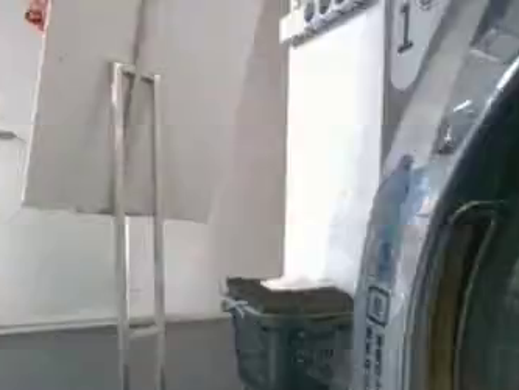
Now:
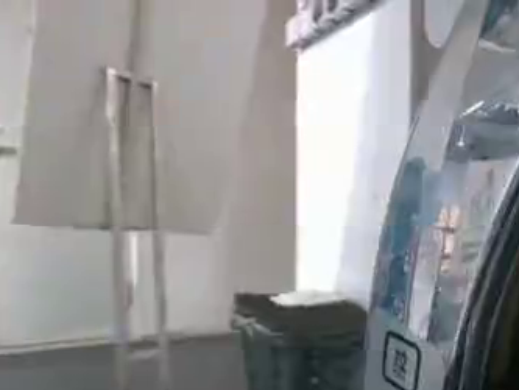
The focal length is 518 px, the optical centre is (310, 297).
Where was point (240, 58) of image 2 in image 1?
[236, 56]
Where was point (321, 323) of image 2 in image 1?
[308, 306]
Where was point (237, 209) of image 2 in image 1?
[228, 197]
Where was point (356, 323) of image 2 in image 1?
[341, 308]
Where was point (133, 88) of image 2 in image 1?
[136, 83]
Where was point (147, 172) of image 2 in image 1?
[147, 162]
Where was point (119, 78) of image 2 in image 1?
[124, 73]
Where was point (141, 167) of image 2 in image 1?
[142, 157]
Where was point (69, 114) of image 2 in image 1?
[77, 107]
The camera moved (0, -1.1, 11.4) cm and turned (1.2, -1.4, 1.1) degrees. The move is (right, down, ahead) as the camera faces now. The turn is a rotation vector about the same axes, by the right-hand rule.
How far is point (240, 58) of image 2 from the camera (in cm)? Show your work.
Same point in image 1: (236, 56)
Lens distortion: small
With the camera's turn undone = (236, 56) rotated by (-1.2, 1.4, -1.1) degrees = (245, 71)
Disparity in y = 71 − 58 = 13 px
Pixels from centre = 71 − 297 = -226 px
Depth = (focal length × move down − pixels from centre × move ahead) ÷ disparity = (518 × (-1.1) − (-226) × 11.4) ÷ 13 = (-569.8 − (-2576.4)) ÷ 13 = 2006.6 ÷ 13 = 154.4 cm
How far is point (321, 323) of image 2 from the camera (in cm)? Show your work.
Same point in image 1: (308, 306)
Lens distortion: small
With the camera's turn undone = (308, 306) rotated by (-1.2, 1.4, -1.1) degrees = (321, 317)
Disparity in y = 317 − 323 = -6 px, too small to triangulate
Depth ≈ 145.1 cm
